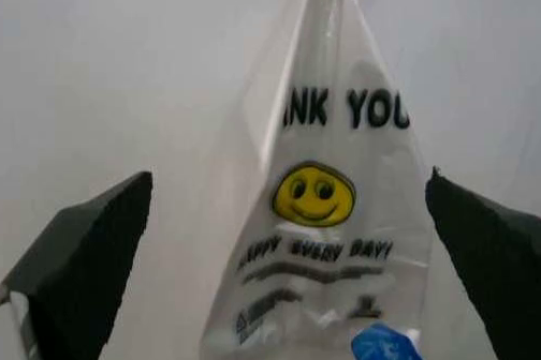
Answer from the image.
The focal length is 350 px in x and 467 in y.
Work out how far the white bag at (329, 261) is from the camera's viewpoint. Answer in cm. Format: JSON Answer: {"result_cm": 45.6}
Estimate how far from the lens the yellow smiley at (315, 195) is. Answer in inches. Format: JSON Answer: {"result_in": 17.6}
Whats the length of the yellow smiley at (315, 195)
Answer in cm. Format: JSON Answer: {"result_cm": 9.5}
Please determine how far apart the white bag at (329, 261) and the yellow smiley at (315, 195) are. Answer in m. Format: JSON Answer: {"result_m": 0.069}
